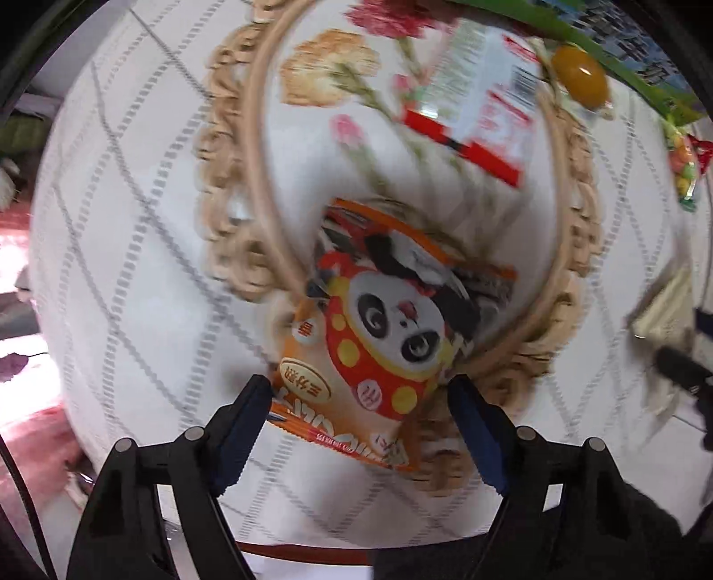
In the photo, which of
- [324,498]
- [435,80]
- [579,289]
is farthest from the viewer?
[324,498]

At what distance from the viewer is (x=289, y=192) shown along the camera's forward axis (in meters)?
0.109

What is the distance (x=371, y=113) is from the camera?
102 millimetres

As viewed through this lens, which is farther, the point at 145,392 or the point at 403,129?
the point at 145,392

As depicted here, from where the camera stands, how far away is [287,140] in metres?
0.104

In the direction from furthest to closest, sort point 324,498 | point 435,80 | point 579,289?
1. point 324,498
2. point 579,289
3. point 435,80

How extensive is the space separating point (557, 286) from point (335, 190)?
0.406 feet

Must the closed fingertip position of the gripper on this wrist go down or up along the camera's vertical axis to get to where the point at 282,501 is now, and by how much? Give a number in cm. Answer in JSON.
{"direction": "down", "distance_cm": 10.6}

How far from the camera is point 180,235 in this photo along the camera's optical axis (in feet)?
0.386

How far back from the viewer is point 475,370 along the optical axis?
0.419 feet

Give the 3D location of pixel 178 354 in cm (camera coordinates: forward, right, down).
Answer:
(13.1, -10.2, 3.0)

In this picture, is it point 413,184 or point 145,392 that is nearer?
point 413,184

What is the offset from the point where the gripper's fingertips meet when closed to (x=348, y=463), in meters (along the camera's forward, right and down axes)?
(0.015, -0.005, 0.063)

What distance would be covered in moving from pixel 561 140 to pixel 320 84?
135 mm

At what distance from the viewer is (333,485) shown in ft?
0.489

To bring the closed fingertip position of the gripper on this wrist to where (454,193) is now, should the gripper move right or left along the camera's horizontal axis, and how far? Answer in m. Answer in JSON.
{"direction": "right", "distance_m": 0.044}

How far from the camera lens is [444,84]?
9.9 centimetres

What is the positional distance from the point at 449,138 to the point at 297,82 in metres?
0.078

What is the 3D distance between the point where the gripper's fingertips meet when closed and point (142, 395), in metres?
0.145

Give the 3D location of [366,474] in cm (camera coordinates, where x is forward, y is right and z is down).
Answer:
(14.7, 0.6, 10.7)

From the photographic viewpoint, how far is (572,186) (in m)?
0.108

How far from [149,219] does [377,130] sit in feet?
0.416

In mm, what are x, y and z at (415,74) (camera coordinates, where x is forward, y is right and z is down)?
(98, 29, -112)

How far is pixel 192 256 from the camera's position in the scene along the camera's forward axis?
12.0 cm

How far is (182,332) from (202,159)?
0.302 ft

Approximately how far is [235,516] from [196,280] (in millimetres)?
186
